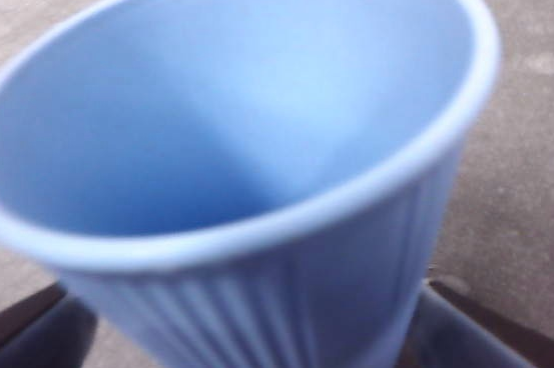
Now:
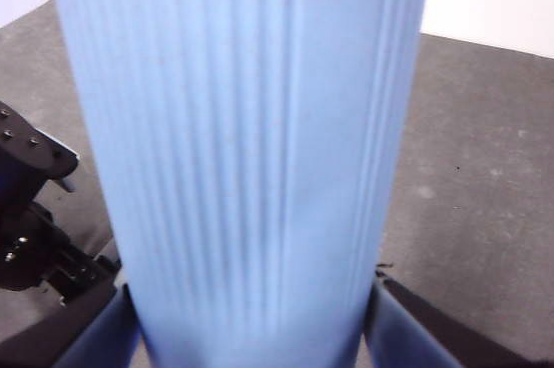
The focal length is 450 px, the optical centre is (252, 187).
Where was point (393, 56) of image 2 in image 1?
moved
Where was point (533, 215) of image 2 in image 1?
out of view
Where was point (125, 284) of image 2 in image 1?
on the gripper
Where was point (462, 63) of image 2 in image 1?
out of view
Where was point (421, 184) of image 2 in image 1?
[533, 50]
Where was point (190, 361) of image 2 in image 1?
out of view
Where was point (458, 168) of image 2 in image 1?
out of view
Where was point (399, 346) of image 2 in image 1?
on the gripper
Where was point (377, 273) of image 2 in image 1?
on the gripper
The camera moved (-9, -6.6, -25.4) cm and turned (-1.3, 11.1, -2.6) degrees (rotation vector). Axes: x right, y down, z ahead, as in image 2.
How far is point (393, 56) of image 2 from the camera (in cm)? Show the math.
Same point in image 1: it moved, so can't triangulate
Depth ≈ 7.2 cm
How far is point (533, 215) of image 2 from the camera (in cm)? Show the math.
Same point in image 1: out of view, so can't triangulate
Depth ≈ 46.6 cm
